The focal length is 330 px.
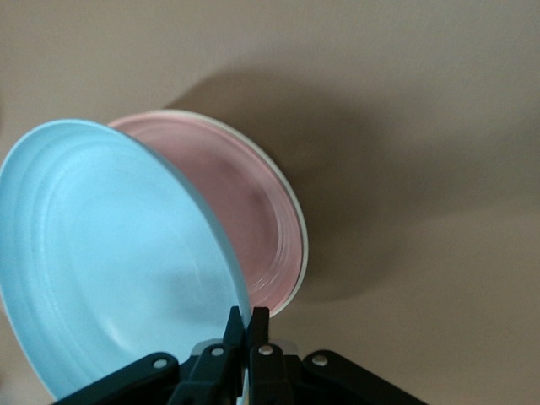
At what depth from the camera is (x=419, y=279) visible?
243mm

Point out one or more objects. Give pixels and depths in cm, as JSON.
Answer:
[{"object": "pink plate", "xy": [254, 219], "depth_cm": 23.9}, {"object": "beige plate", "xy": [291, 212], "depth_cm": 23.0}]

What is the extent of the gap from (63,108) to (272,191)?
0.664 feet

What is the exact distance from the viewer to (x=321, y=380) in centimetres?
10.1

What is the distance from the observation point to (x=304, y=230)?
233 mm

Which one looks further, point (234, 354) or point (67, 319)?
point (67, 319)

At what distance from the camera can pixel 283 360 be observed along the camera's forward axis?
0.112m

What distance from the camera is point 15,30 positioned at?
10.46 inches

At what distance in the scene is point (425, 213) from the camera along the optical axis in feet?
0.731

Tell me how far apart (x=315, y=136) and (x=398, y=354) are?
199mm

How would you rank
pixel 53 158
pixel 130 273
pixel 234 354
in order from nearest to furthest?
pixel 234 354 → pixel 53 158 → pixel 130 273

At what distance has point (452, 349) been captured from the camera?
0.844 feet

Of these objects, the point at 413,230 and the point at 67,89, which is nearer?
the point at 413,230

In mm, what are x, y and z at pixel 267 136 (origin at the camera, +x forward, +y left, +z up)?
(233, 3, 48)

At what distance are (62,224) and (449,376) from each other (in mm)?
314

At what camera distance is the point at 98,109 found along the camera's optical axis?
10.57 inches

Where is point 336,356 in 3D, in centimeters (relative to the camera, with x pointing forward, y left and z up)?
(11.1, -2.2, -5.2)

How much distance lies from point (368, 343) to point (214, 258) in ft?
0.607
